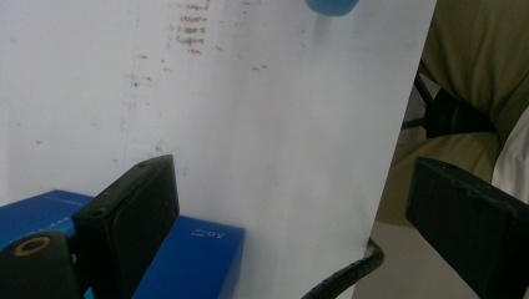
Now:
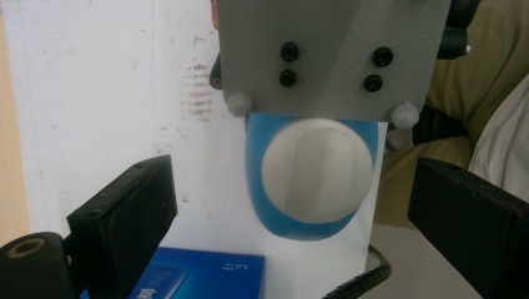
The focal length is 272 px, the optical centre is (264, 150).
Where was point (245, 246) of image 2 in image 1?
[222, 214]
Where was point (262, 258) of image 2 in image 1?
[241, 231]
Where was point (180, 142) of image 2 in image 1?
[162, 76]
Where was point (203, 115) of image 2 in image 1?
[194, 45]
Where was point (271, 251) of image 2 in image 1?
[253, 224]
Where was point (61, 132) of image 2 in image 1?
[21, 48]
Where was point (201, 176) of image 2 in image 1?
[181, 121]
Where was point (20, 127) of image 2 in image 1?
out of view
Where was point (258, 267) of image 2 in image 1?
[235, 239]
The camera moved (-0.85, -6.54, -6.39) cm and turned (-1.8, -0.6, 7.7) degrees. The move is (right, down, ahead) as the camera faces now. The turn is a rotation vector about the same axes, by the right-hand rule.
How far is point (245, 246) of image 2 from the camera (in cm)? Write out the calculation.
Match in image 1: (222, 214)
Lens distortion: small
With the camera's turn undone = (222, 214) rotated by (1.8, 0.6, -7.7) degrees = (233, 210)
Parallax in y = 210 - 246 = -36 px
Pixels from centre = 210 - 150 = 60 px
Depth = (focal length * move down - pixels from centre * move ahead) / parallax = (272 * (-6.54) - 60 * (-6.39)) / (-36) = (-1778.88 - (-383.4)) / (-36) = -1395.48 / (-36) = 38.8 cm
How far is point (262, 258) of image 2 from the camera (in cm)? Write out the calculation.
Match in image 1: (241, 231)
Lens distortion: small
With the camera's turn undone = (241, 231) rotated by (1.8, 0.6, -7.7) degrees = (254, 224)
Parallax in y = 224 - 258 = -34 px
Pixels from centre = 224 - 150 = 74 px
Depth = (focal length * move down - pixels from centre * move ahead) / parallax = (272 * (-6.54) - 74 * (-6.39)) / (-34) = (-1778.88 - (-472.86)) / (-34) = -1306.02 / (-34) = 38.4 cm
